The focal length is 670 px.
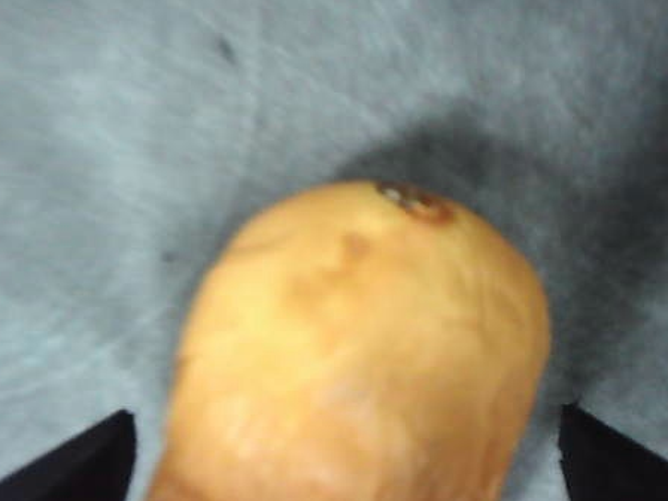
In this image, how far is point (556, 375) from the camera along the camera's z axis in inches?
4.79

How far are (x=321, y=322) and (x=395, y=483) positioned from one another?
0.068ft

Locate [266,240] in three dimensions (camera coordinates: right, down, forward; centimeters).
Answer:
(-0.9, -0.1, 8.7)

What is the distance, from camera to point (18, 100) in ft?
0.414

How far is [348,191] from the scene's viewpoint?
0.089m

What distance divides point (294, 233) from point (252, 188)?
1.54 inches

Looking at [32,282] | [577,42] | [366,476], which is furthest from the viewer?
[32,282]

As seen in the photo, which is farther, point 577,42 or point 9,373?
point 9,373

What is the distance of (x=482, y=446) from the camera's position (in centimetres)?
7.9

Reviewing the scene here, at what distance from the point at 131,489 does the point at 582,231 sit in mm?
104

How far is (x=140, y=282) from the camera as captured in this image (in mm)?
130

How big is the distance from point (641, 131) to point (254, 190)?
2.63 inches

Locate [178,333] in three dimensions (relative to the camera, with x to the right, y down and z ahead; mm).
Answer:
(-30, 16, 131)

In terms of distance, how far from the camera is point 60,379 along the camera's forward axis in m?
0.137

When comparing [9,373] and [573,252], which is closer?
[573,252]

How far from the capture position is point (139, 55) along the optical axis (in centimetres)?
12.1

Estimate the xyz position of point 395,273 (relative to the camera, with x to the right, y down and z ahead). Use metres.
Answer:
(0.007, 0.003, 0.078)

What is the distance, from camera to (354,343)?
7.7 cm

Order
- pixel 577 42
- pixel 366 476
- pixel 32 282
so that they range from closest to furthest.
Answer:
pixel 366 476 < pixel 577 42 < pixel 32 282

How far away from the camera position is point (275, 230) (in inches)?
3.47
